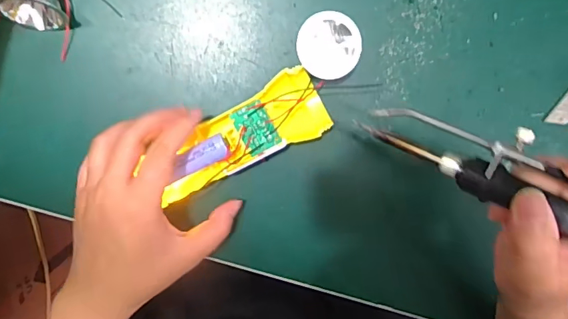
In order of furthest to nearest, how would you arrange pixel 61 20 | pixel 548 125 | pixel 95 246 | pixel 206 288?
pixel 206 288
pixel 548 125
pixel 61 20
pixel 95 246

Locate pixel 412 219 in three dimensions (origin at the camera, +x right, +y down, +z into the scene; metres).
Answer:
(0.105, 0.049, 0.366)

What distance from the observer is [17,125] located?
34.4 centimetres

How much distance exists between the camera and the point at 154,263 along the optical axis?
29.9 cm

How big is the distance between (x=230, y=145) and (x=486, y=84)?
0.206 m

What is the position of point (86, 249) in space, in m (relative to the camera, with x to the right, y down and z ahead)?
(-0.130, 0.059, 0.295)

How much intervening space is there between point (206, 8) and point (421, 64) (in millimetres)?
171

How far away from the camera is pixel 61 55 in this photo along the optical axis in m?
0.335

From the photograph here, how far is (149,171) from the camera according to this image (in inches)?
11.24

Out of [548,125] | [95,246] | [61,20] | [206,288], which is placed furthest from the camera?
[206,288]

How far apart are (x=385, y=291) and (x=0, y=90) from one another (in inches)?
13.29

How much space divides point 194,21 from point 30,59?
12.4 centimetres

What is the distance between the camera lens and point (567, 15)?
0.344 metres

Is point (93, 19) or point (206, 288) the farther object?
point (206, 288)

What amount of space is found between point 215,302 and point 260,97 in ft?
0.768

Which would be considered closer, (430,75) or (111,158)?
(111,158)

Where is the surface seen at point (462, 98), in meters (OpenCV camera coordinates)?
(0.141, -0.048, 0.353)

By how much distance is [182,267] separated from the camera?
31.3 centimetres

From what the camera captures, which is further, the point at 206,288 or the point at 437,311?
the point at 206,288

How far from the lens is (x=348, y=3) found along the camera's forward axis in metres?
0.339

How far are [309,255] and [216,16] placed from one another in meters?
0.200

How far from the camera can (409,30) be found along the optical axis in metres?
0.345

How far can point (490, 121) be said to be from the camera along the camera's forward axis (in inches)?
13.97
